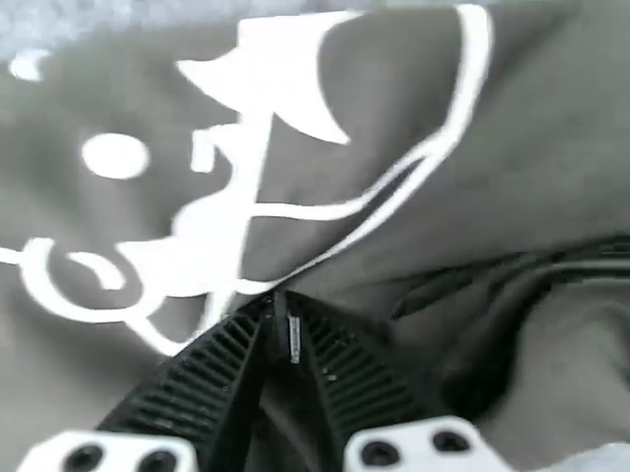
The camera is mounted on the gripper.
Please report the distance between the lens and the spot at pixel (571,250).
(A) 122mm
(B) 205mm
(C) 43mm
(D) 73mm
(A)
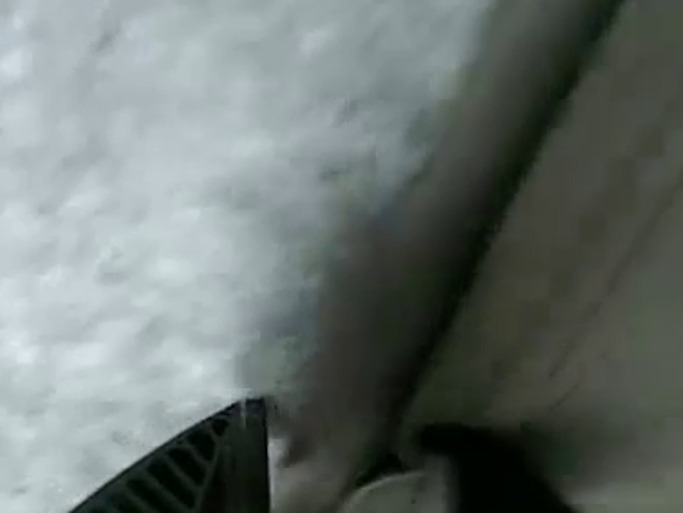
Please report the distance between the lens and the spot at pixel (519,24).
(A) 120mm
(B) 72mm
(B)
